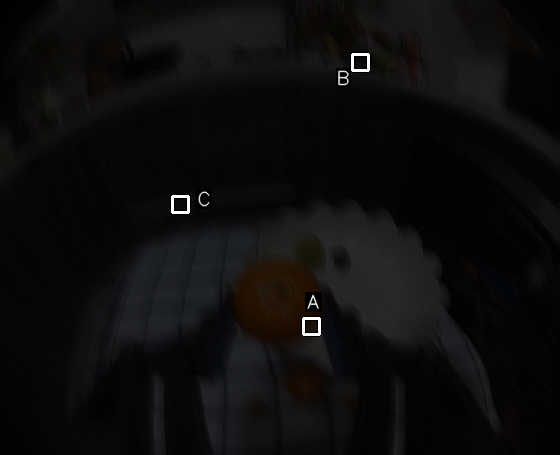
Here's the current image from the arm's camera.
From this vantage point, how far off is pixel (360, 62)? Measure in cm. 49.7
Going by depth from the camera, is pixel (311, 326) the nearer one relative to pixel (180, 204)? Yes.
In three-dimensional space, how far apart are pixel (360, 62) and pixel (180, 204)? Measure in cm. 77.4
